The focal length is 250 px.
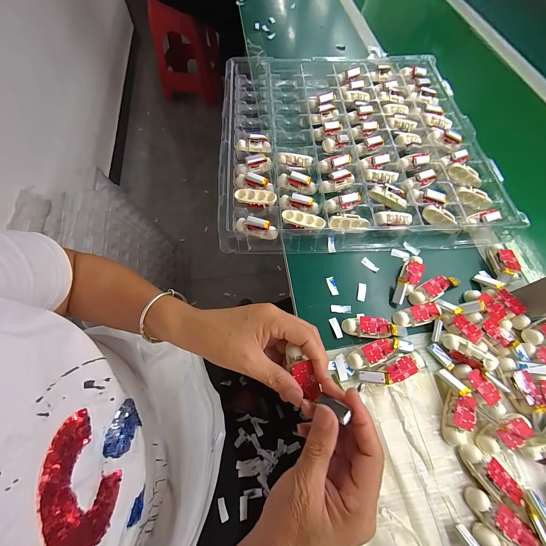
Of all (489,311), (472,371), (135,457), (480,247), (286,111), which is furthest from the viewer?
(286,111)

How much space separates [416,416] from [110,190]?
98.2 cm

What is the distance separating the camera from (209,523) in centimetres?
34.5

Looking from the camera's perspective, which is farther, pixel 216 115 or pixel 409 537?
pixel 216 115

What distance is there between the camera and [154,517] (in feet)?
0.888

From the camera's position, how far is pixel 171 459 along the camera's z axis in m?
0.292

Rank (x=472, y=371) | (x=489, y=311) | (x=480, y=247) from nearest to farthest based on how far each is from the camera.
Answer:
(x=472, y=371), (x=489, y=311), (x=480, y=247)

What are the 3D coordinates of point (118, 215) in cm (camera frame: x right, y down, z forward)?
(-52.2, -19.6, 85.4)

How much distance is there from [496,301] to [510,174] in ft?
4.125

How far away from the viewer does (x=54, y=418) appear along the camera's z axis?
19.4 cm

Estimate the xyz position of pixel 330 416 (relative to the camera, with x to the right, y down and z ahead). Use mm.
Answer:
(44, 110, 194)

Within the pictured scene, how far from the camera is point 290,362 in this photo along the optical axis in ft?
0.803

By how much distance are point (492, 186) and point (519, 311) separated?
212 millimetres

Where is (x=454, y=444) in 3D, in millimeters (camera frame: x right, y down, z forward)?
(198, 187, 276)

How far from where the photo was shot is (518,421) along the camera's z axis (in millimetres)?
276

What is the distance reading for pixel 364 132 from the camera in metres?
0.473

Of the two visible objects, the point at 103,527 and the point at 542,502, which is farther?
the point at 542,502

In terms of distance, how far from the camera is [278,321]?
228 millimetres

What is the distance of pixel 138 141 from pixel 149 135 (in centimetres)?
7.5

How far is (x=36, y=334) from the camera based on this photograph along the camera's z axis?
208mm

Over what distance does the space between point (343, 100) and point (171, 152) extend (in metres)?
1.257

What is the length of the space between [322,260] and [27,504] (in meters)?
0.358

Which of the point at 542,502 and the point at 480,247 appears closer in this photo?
the point at 542,502
